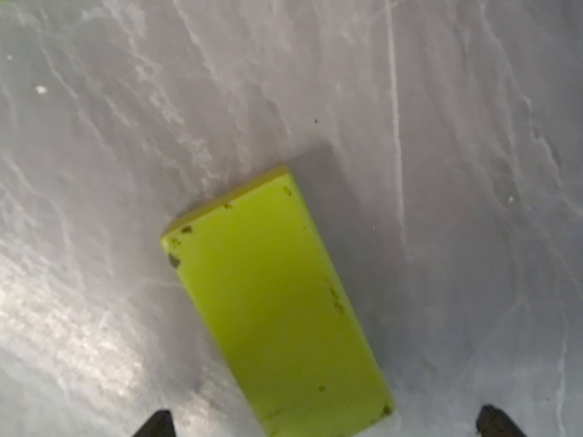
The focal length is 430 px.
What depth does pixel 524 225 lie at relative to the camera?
11.2cm

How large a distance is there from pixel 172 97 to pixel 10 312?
0.06 m

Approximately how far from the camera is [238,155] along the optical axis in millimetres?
102

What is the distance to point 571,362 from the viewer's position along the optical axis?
123mm

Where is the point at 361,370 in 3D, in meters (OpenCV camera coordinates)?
(0.017, 0.033, 0.100)

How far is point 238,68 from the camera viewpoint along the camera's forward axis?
0.10 m

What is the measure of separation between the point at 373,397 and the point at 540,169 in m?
0.07

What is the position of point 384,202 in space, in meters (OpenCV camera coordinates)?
(0.024, -0.004, 0.107)

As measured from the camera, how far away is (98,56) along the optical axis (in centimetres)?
9.6

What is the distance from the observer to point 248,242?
9.3 cm

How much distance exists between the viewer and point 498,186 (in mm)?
109

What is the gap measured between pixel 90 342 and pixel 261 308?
0.04m

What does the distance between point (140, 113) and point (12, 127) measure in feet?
0.09

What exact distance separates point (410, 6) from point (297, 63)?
1.18 inches

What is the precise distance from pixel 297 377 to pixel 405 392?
3.8 cm

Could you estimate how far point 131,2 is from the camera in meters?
0.09

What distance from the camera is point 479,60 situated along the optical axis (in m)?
0.10

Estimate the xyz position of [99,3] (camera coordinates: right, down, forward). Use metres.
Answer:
(-0.041, -0.044, 0.094)
